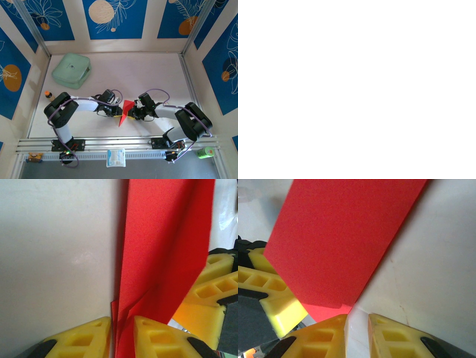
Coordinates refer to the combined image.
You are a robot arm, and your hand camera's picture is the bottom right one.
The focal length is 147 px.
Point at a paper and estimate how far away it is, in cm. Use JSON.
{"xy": [342, 235], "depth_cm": 6.6}
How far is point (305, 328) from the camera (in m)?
0.07
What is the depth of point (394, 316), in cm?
7.9
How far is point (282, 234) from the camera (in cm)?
7.6
